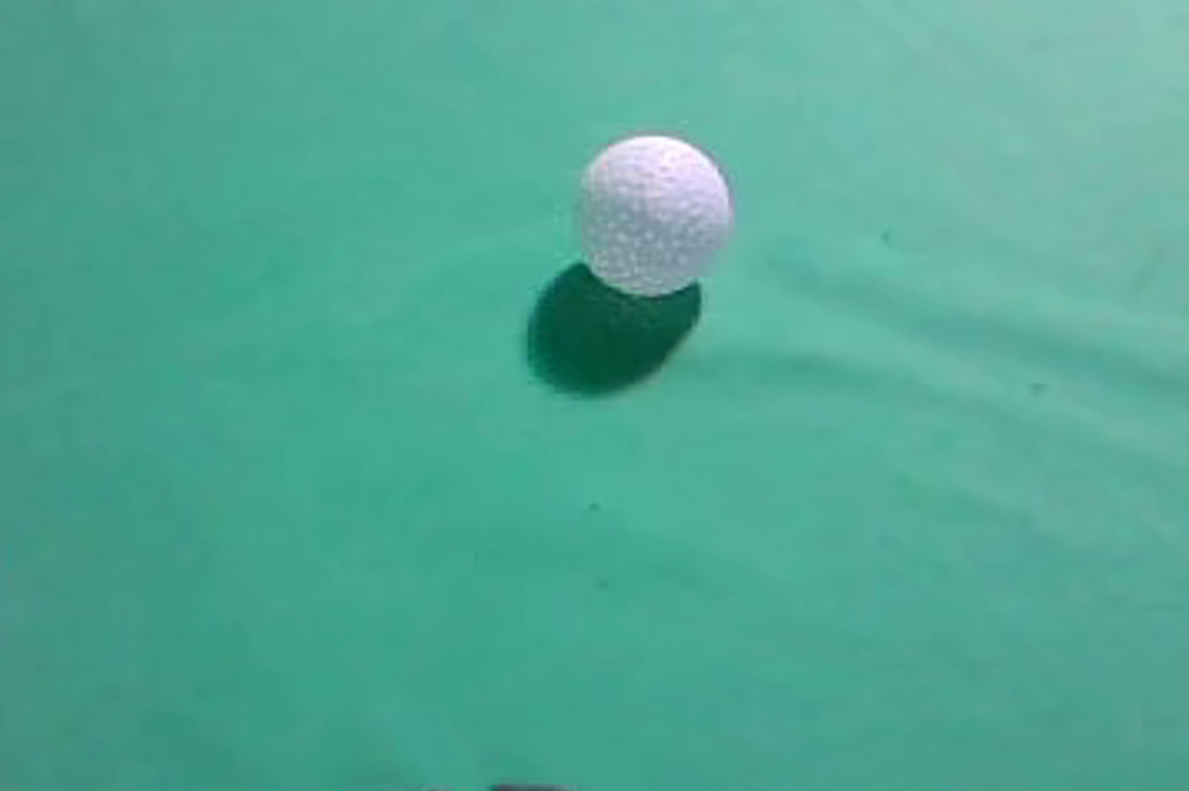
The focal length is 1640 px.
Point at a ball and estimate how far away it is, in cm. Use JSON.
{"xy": [659, 218], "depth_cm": 39.4}
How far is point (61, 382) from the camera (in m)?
0.420
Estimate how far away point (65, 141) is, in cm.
48.9
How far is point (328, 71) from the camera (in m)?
0.502
